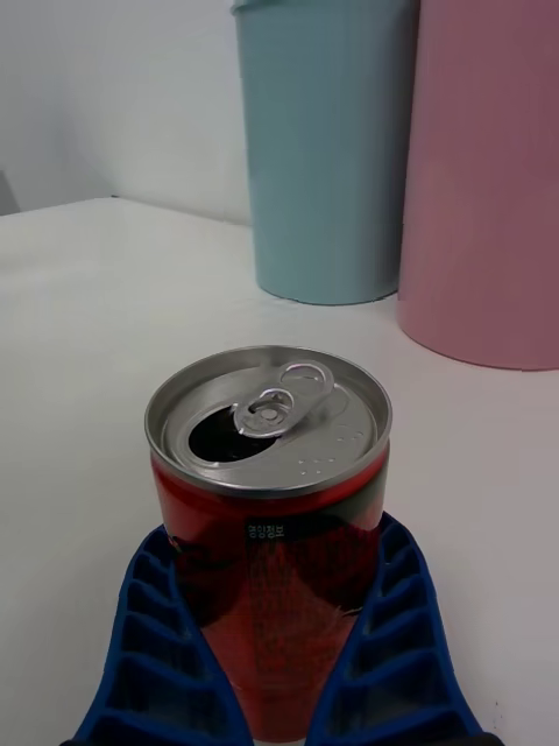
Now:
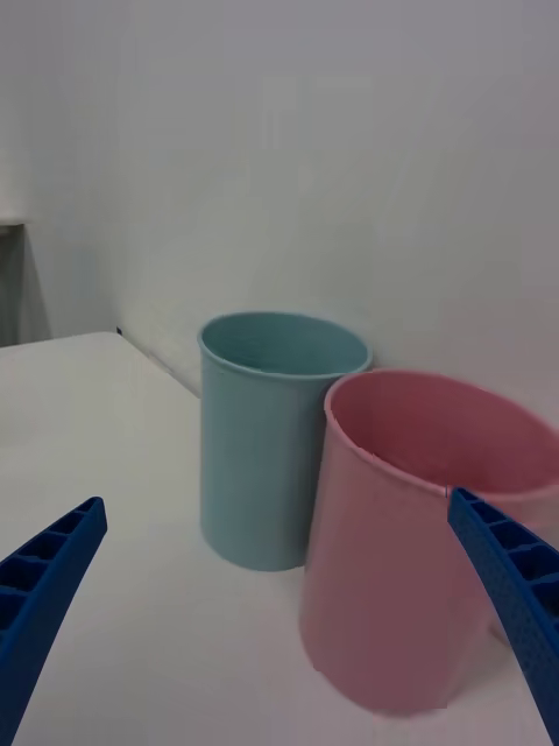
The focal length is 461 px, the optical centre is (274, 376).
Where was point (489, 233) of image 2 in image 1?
out of view
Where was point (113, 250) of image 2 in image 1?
[89, 97]
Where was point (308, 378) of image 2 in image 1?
out of view
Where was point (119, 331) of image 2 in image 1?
[114, 196]
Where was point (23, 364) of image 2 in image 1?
[18, 225]
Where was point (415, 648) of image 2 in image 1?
out of view
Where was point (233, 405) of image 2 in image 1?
[292, 60]
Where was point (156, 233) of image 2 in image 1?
[137, 41]
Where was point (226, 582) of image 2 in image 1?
[307, 316]
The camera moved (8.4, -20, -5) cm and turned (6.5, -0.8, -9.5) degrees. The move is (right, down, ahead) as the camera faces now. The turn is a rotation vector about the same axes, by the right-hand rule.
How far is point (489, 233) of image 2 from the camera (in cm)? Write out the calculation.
In image 1: out of view, so can't triangulate
Depth ≈ 35.7 cm
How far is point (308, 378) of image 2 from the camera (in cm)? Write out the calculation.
In image 1: out of view, so can't triangulate
Depth ≈ 36.0 cm
